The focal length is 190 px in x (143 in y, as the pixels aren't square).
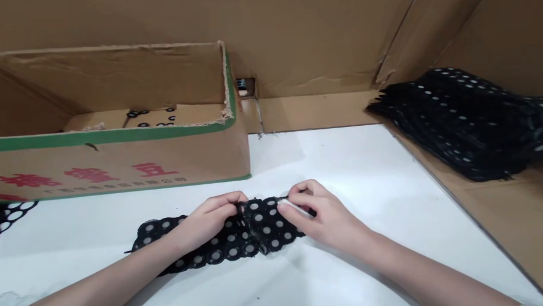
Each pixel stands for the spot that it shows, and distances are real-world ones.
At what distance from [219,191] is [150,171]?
4.17 inches

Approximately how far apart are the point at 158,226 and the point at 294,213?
0.207m

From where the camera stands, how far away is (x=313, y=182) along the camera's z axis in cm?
23.4

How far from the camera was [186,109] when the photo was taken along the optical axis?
0.464m

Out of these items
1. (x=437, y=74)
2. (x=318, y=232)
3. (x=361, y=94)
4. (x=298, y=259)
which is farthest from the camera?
(x=361, y=94)

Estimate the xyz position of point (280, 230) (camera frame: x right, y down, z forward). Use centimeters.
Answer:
(1.3, 13.9, 23.5)

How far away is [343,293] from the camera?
18.6cm

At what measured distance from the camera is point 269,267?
0.700ft

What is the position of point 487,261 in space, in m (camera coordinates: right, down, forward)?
(0.268, 0.178, 0.202)

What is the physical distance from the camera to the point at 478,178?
0.916 ft

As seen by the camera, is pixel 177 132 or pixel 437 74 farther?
pixel 437 74

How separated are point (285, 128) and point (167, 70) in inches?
11.01

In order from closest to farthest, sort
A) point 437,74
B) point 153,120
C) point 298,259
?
point 298,259, point 437,74, point 153,120

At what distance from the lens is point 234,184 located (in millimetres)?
317

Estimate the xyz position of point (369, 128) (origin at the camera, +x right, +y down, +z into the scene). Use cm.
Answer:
(22.0, -7.2, 41.8)

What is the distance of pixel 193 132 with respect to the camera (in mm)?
197

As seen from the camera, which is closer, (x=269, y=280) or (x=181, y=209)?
(x=269, y=280)

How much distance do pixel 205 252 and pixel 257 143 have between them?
10.60 inches

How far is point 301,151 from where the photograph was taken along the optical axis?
37.3 cm

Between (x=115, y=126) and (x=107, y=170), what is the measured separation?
27.1 cm

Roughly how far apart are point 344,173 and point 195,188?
26.2cm

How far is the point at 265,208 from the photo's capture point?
0.243 meters

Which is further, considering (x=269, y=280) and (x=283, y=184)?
(x=283, y=184)
